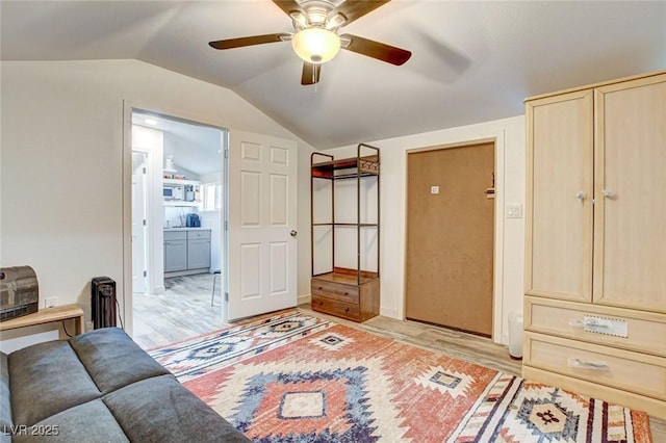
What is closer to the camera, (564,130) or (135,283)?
(564,130)

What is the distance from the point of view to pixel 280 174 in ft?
13.0

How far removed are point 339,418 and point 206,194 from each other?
5867 millimetres

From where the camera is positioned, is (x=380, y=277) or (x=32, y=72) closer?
(x=32, y=72)

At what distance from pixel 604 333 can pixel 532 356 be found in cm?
46

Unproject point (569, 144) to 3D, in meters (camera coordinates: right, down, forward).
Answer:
(1.56, -0.51, 2.19)

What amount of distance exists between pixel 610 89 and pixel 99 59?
369 cm

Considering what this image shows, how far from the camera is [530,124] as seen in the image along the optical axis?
7.66ft

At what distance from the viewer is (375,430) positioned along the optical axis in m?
1.78

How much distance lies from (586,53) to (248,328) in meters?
3.52

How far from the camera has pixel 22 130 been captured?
2381 mm

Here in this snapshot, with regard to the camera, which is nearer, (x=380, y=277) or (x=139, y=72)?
(x=139, y=72)

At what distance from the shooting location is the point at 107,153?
2764mm

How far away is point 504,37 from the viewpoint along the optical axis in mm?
2160

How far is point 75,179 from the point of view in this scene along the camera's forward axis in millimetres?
2611

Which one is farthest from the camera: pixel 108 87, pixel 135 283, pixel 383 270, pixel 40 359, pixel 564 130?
pixel 135 283

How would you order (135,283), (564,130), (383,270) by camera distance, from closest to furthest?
1. (564,130)
2. (383,270)
3. (135,283)

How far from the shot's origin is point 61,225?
2.55 metres

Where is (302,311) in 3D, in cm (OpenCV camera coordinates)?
(-37, 108, 397)

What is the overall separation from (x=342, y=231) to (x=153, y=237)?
2765 mm

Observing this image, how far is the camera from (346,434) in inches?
68.7

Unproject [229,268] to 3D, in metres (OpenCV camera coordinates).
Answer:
(-1.10, 0.50, 3.52)

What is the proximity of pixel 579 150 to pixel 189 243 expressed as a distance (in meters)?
6.15
